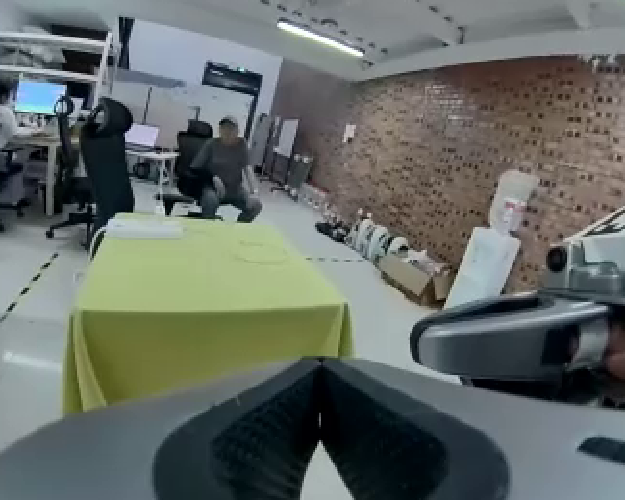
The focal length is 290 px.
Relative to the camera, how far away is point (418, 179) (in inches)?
124.35

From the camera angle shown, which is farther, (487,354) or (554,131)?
(554,131)

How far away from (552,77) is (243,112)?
14.884ft

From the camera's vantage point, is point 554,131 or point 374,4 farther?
point 374,4

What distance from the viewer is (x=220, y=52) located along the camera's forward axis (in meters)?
6.221

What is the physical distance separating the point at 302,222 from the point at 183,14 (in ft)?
11.412

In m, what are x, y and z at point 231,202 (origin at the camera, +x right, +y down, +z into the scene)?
(-0.779, -0.447, 2.703)

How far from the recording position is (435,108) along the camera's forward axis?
291.8cm

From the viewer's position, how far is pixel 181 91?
427.1cm

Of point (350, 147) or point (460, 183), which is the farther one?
point (350, 147)

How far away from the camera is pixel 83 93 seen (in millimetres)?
3516

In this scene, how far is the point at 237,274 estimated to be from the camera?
0.742m

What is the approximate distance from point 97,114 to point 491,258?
2688mm

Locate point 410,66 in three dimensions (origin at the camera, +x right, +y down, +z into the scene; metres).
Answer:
(1.299, -2.396, 3.252)

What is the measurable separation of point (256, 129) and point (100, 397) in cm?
763.4

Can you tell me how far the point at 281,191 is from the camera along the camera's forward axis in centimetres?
622.0

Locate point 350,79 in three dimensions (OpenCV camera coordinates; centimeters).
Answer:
(65.8, -288.6, 440.3)

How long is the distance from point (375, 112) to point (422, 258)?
239.8cm

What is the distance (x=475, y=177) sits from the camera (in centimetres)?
247.4

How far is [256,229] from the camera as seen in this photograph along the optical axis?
43.94 inches

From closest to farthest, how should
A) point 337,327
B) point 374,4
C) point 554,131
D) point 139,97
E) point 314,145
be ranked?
1. point 337,327
2. point 554,131
3. point 374,4
4. point 139,97
5. point 314,145

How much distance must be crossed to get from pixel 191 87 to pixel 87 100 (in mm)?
1745

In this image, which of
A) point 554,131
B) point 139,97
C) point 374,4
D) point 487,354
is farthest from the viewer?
point 139,97
